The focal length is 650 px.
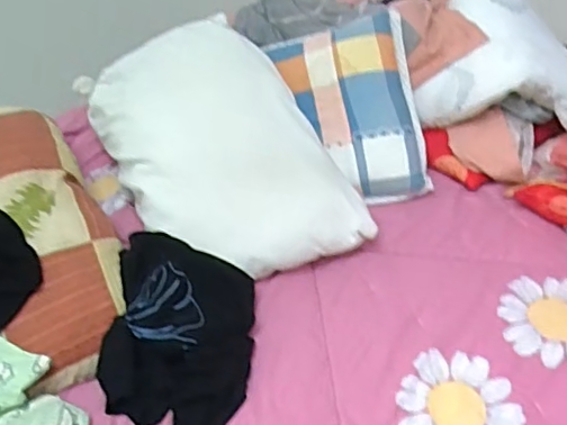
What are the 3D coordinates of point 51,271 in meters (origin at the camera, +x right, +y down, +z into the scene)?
(-0.331, 0.084, 0.914)

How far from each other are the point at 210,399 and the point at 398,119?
61.2 centimetres

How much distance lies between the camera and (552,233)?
1159 mm

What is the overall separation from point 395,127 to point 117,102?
1.670 ft

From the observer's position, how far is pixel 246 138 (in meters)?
1.034

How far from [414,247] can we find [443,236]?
5.8 cm

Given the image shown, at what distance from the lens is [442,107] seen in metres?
1.237

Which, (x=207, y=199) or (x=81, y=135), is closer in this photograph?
(x=207, y=199)

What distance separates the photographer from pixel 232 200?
1017mm

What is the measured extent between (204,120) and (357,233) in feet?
1.022

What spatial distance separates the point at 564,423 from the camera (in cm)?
87.6

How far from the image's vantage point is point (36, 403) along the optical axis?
82.6cm

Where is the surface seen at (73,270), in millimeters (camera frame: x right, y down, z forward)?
(-304, 84, 932)

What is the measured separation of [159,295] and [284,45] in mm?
617

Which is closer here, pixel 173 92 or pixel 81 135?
pixel 173 92

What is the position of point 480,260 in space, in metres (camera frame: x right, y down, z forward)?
(0.331, 0.080, 1.102)

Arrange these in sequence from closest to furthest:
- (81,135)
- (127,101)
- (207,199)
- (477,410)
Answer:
(477,410)
(207,199)
(127,101)
(81,135)

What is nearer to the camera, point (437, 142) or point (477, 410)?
point (477, 410)

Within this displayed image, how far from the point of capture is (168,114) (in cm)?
110.0

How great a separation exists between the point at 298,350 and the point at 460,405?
23.9cm

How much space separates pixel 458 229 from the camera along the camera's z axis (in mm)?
1150

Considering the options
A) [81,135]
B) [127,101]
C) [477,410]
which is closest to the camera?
[477,410]

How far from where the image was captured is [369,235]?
3.572 ft
